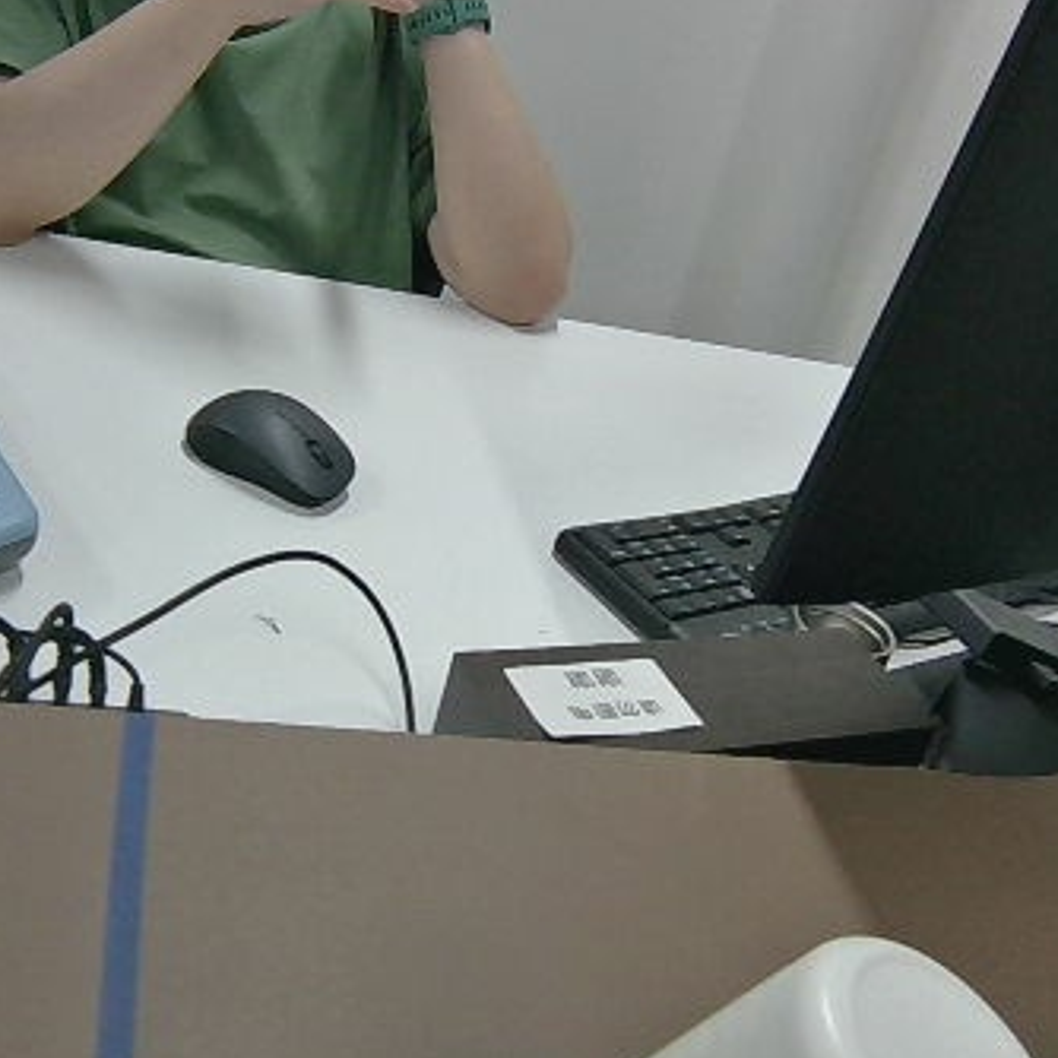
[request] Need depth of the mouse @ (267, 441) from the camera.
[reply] 86.0 cm
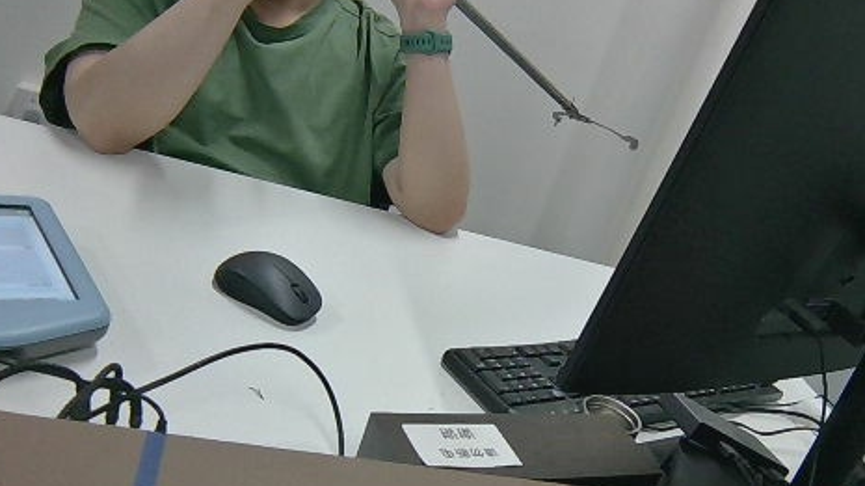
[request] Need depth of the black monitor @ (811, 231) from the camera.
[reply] 64.5 cm
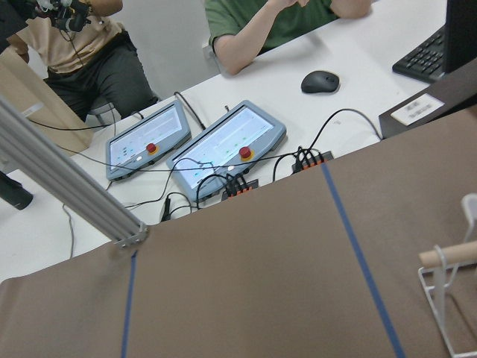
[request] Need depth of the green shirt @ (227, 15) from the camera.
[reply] 118.3 cm
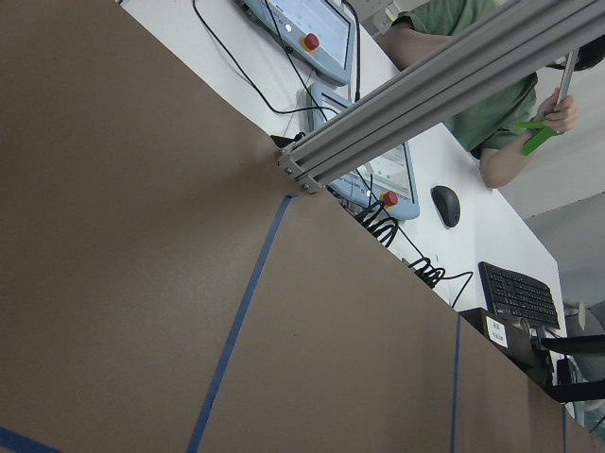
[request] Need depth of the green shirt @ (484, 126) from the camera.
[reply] 133.4 cm
